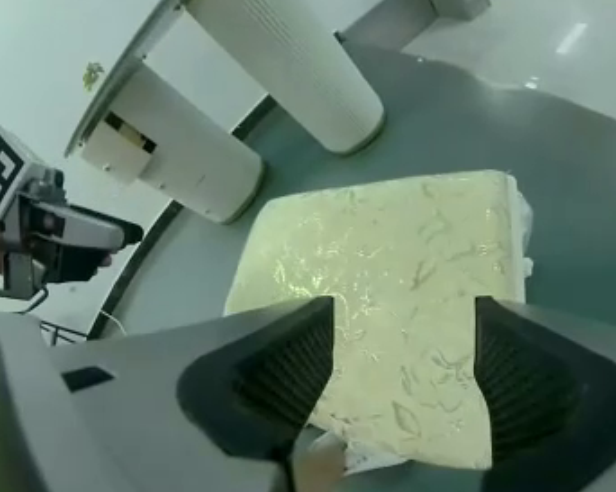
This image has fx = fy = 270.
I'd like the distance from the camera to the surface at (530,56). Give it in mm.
roughly 812mm
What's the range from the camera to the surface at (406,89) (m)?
roughly 0.875m
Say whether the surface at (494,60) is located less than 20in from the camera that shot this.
no
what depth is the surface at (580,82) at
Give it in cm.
roughly 61.7cm
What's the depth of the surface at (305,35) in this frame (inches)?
roughly 24.4in
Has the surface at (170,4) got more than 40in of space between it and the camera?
no
